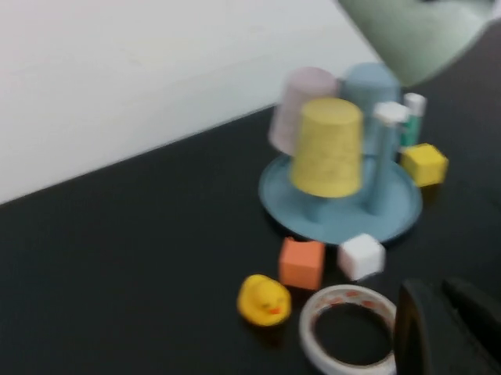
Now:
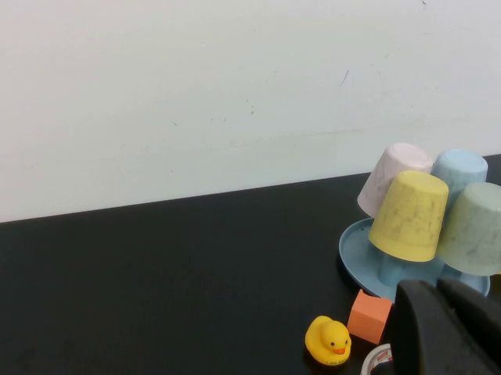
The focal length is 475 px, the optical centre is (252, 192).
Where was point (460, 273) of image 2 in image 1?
[387, 195]
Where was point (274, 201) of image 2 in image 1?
[186, 154]
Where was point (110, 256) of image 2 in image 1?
[5, 259]
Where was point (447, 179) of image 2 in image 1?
[360, 99]
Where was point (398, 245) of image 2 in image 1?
[319, 183]
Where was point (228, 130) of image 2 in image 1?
[116, 84]
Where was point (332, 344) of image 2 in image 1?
[267, 305]
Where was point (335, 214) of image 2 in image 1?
[254, 156]
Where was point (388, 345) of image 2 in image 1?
[325, 290]
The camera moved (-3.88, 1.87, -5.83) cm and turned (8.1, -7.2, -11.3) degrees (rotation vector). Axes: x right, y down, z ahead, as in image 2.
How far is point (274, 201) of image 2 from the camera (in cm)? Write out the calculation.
In image 1: (186, 154)
Lens distortion: small
With the camera's turn undone = (186, 154) rotated by (-8.1, 7.2, 11.3) degrees = (248, 215)
Parallax in x = 248 − 274 = -26 px
Pixels from centre = 248 − 252 = -4 px
Depth = (focal length × move right − pixels from centre × move ahead) ÷ parallax = (475 × (-3.88) − (-4) × (-5.83)) ÷ (-26) = (-1843 − 23.32) ÷ (-26) = -1866.32 ÷ (-26) = 71.8 cm
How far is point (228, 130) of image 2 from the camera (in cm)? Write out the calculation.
In image 1: (116, 84)
Lens distortion: small
With the camera's turn undone = (116, 84) rotated by (-8.1, 7.2, 11.3) degrees = (197, 137)
Parallax in x = 197 − 228 = -31 px
Pixels from centre = 197 − 252 = -55 px
Depth = (focal length × move right − pixels from centre × move ahead) ÷ parallax = (475 × (-3.88) − (-55) × (-5.83)) ÷ (-31) = (-1843 − 320.65) ÷ (-31) = -2163.65 ÷ (-31) = 69.8 cm
